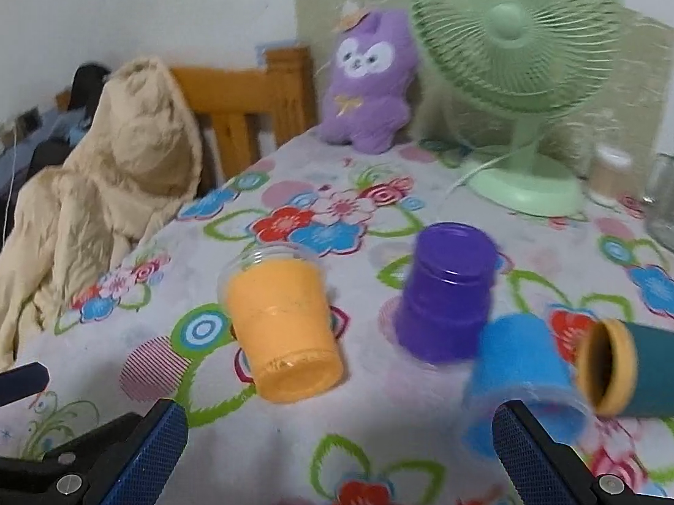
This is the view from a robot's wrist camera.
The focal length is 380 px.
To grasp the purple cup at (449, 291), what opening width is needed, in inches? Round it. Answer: 2 in
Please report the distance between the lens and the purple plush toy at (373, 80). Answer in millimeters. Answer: 449 mm
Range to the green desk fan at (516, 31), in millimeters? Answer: 238 mm
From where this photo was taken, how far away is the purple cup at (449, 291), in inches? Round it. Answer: 8 in
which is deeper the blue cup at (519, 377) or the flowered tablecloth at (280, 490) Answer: the flowered tablecloth
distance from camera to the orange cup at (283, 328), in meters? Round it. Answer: 0.21 m
